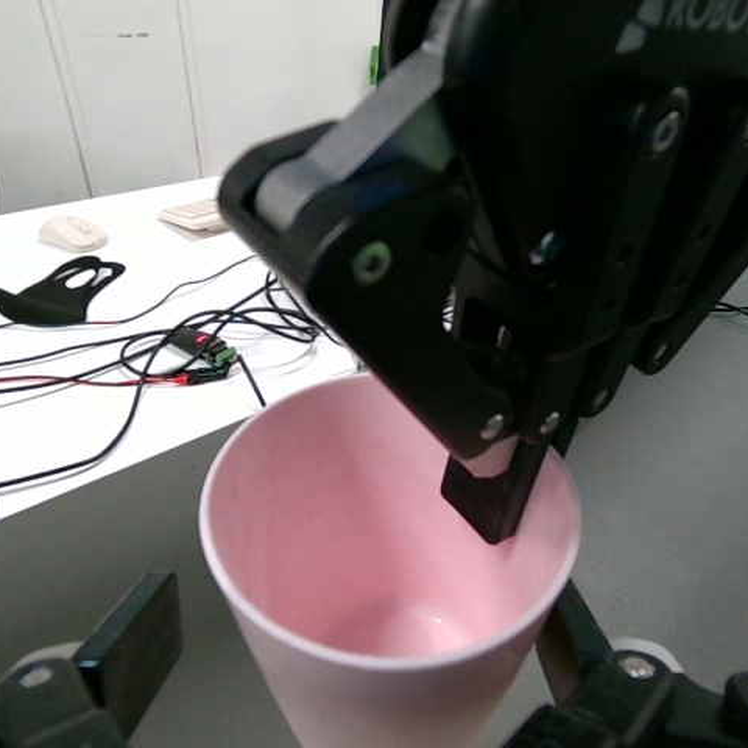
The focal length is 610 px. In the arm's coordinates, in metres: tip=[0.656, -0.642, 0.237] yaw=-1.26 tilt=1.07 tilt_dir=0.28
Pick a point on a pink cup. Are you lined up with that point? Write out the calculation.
Pink cup: at (388, 624)
Spot straight below the gripper: (358, 609)
Error right in the picture: about 0.010 m
Error up in the picture: about 0.024 m (as if seen from straight overhead; perspective puts the point's pixel below the landing spot)
Picture right, in the arm's axes = (cos(yaw), sin(yaw)) = (cos(-1.26), sin(-1.26)) = (0.306, -0.952)
Picture up, in the arm's axes = (-sin(yaw), cos(yaw)) = (0.952, 0.306)
Move = error right * picture right + error up * picture up = 0.010 * (0.306, -0.952) + 0.024 * (0.952, 0.306) = (0.026, -0.002) m
New position = tip + move = (0.656, -0.642) + (0.026, -0.002) = (0.682, -0.644) m
Distance to move = sqrt(0.026^2 + (-0.002)^2) = 0.026 m
Lined up (within 0.02 m)? 0.026 >= 0.02, so no
